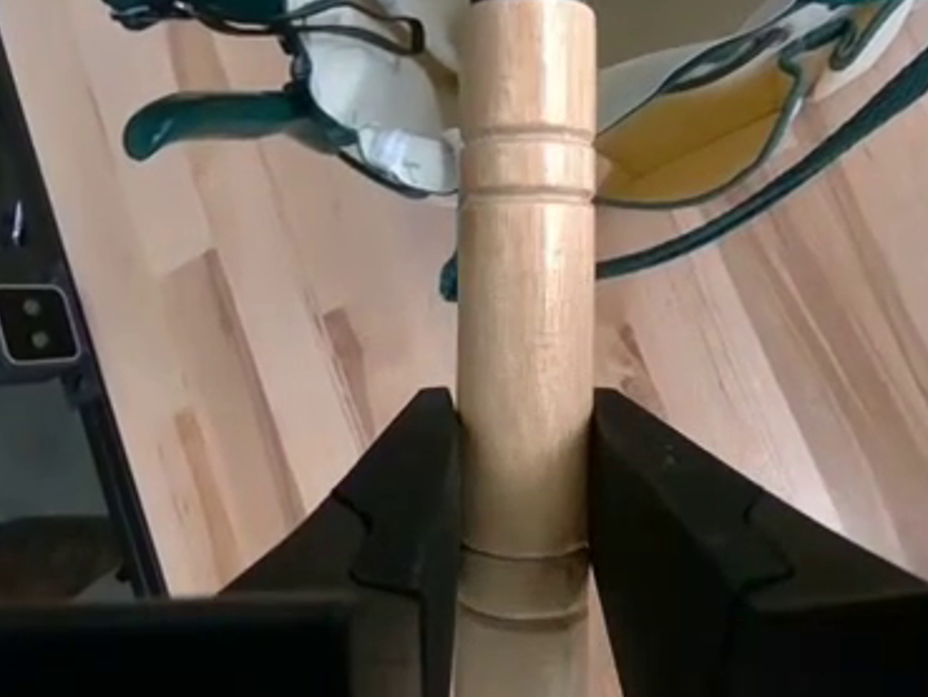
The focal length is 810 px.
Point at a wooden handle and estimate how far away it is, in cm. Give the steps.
Pixel: (529, 31)
Endpoints: (458, 363), (589, 364)
Size in the image = √((589 − 458)² + (364 − 363)²) = 131 px
True size ≈ 1.5 cm
Distance from the camera = focal length × true size ÷ size in the image = 810 × 1.5 ÷ 131 = 9.3 cm
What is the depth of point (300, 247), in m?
0.400
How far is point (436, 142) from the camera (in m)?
0.227
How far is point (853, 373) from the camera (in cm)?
30.6
